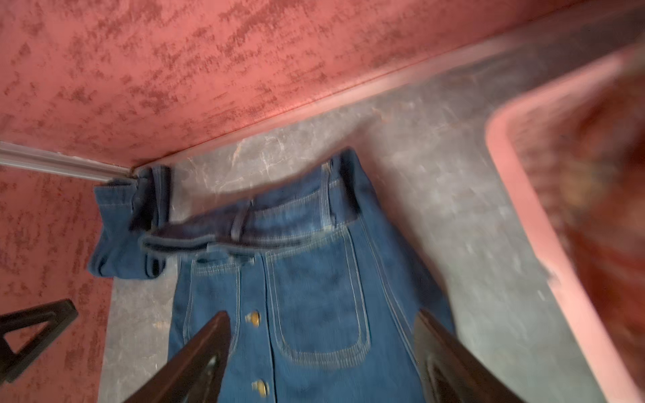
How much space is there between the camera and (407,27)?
8.25 inches

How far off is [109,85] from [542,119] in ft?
1.415

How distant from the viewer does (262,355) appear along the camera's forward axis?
286mm

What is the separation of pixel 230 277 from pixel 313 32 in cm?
31.4

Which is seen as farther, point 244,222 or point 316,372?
point 244,222

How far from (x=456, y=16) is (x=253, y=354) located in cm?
41.0

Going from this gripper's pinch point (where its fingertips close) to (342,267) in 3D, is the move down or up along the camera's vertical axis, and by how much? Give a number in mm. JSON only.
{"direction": "down", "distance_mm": 23}

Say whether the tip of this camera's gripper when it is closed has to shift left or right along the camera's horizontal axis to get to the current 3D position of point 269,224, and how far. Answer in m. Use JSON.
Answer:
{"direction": "left", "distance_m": 0.058}

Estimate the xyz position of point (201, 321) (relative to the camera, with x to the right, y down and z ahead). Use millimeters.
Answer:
(-180, 184, 352)

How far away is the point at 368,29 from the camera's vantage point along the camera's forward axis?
212mm

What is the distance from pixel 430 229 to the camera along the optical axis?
0.713ft

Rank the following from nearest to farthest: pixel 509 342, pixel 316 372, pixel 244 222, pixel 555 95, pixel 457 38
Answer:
pixel 555 95 → pixel 509 342 → pixel 457 38 → pixel 316 372 → pixel 244 222

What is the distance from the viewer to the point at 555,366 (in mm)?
163

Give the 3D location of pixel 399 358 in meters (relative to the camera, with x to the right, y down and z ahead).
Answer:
(0.072, 0.135, 0.201)

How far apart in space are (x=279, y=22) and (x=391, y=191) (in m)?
0.184

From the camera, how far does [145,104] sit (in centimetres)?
32.7

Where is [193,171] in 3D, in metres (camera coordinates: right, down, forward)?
(-0.241, -0.044, 0.440)

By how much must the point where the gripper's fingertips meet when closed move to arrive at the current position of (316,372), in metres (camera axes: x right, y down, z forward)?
(0.000, 0.131, 0.154)

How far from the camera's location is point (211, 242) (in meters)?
0.285

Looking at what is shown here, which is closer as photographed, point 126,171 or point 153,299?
point 153,299

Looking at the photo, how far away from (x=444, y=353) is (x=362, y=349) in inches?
7.21

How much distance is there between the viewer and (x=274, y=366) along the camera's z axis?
0.279 m

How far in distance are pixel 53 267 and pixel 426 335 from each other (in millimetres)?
786

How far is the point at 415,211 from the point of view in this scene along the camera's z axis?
0.227 metres

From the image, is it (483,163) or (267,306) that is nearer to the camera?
(483,163)

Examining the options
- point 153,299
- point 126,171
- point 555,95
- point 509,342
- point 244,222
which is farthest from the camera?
point 126,171

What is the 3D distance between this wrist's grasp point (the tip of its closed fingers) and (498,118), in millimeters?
147
